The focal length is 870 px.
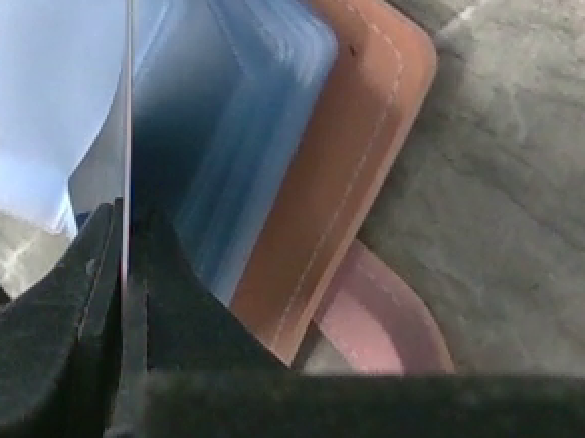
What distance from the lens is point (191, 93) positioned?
143 mm

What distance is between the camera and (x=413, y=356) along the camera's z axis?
0.143m

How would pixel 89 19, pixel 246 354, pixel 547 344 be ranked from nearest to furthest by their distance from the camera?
pixel 246 354 < pixel 547 344 < pixel 89 19

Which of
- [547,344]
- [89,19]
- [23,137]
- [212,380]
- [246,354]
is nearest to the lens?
[212,380]

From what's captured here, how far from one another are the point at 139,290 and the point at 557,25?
5.9cm

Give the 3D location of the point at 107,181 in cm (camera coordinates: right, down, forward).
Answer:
(-3.5, -0.7, 16.1)

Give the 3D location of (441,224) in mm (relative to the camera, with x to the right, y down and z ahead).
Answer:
(21, 0, 133)

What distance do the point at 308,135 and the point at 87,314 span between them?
0.054 meters

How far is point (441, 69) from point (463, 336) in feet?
0.136

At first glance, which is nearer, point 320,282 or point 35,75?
point 320,282

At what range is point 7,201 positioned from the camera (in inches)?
7.78

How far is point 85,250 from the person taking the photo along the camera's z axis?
11.8 cm

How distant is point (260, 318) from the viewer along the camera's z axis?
0.161m

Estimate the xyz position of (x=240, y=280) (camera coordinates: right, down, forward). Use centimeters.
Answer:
(-1.0, 1.1, 15.9)

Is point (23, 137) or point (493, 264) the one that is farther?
point (23, 137)

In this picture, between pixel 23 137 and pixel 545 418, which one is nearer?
pixel 545 418

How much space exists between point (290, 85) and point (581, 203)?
0.043 meters

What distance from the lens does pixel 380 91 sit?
0.406ft

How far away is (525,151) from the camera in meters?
0.118

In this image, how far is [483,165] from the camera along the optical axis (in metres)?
0.124

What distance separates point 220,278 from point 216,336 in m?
0.063

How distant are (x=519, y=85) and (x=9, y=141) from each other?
11.7 cm

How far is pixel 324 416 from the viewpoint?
0.111 ft
